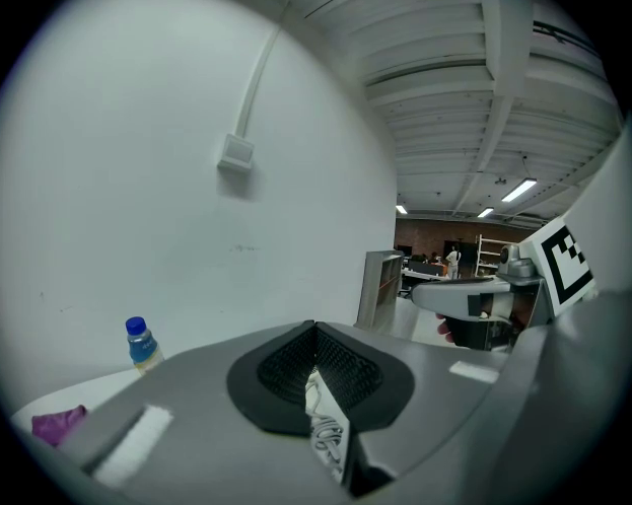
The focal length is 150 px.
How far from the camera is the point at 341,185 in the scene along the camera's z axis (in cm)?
82.2

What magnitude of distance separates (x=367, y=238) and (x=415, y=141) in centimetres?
209.0

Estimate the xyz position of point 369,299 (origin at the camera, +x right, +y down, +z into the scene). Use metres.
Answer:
(0.439, 0.387, 1.192)

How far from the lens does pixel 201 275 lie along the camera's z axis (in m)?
0.356

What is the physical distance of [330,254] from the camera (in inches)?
31.90

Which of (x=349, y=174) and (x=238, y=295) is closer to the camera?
(x=238, y=295)

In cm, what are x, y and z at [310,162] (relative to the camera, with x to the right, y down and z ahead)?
(-2.1, -39.5, 61.3)

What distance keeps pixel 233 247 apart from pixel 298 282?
319 millimetres

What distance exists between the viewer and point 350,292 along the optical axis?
3.510 ft

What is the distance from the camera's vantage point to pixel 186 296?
326mm

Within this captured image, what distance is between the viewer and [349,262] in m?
1.001

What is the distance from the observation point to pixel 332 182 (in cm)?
75.1

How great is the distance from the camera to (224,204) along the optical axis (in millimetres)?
381

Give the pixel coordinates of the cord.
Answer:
[330, 434]

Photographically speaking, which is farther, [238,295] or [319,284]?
[319,284]

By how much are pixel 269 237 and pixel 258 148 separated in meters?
0.304

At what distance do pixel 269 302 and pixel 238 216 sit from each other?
0.325 m

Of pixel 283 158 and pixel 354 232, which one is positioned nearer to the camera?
pixel 283 158
